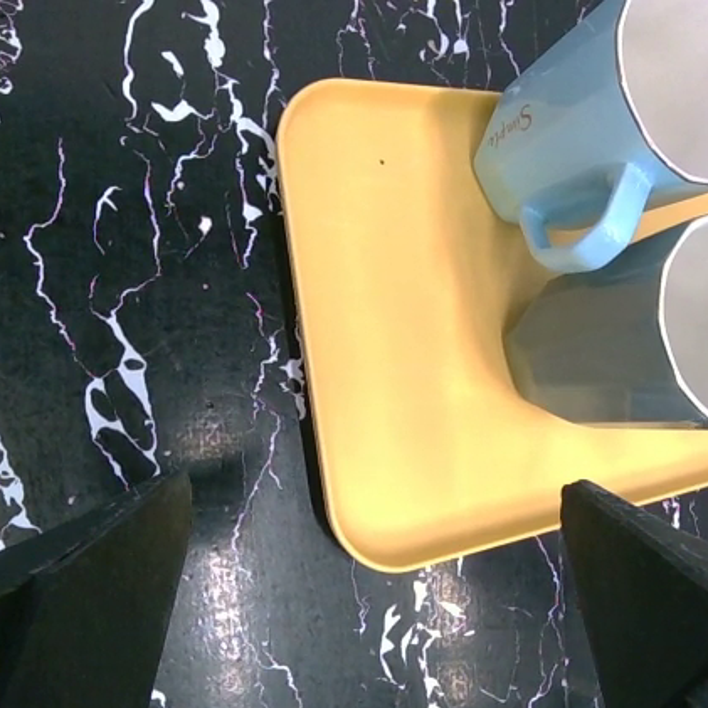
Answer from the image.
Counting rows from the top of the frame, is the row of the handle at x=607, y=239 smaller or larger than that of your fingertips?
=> The row number is smaller for the handle at x=607, y=239.
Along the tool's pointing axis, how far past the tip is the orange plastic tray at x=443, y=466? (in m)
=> About 0.102 metres.
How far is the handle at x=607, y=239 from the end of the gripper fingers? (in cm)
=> About 14.5 centimetres from the handle at x=607, y=239.
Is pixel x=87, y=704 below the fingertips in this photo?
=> Yes.
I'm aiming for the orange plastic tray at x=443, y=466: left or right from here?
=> Confirmed: right.
